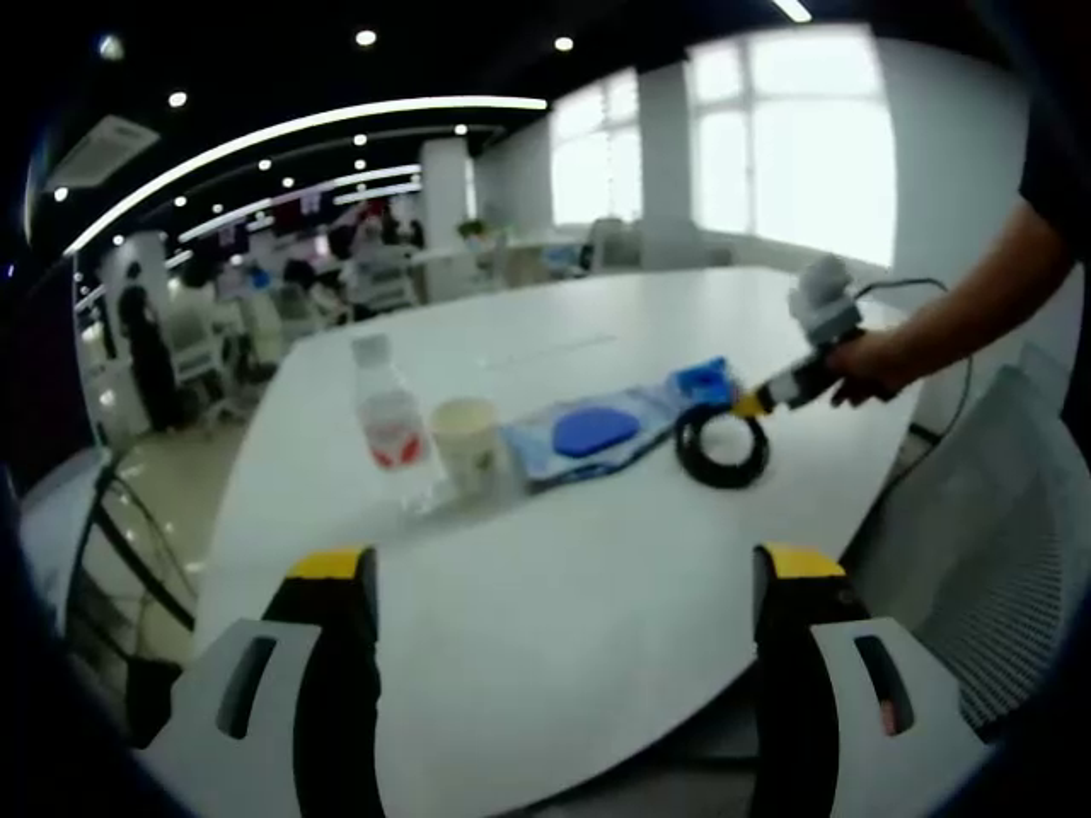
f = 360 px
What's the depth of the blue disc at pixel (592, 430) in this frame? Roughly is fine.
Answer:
roughly 0.41 m
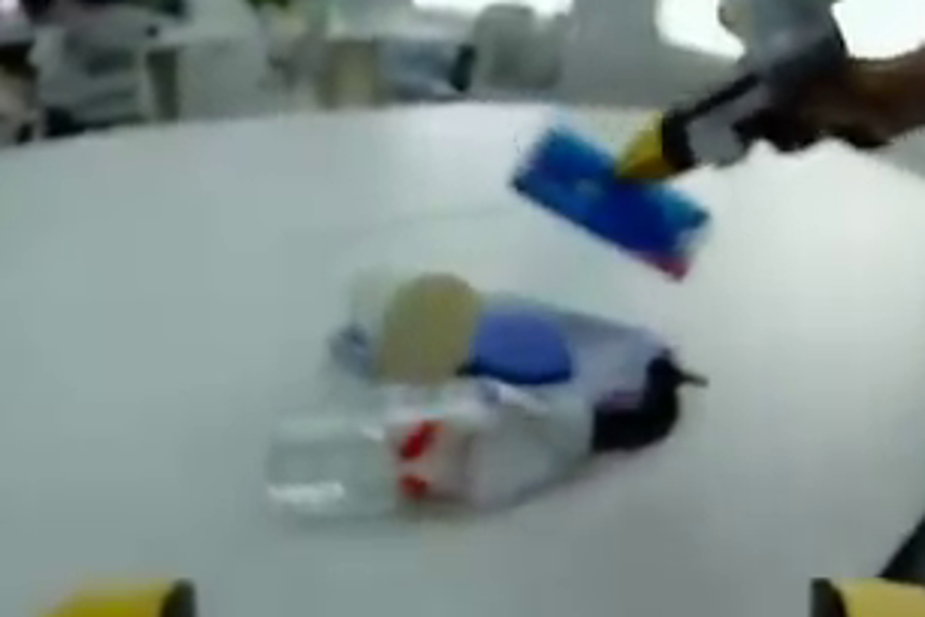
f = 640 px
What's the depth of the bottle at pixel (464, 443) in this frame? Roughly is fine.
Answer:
roughly 0.32 m
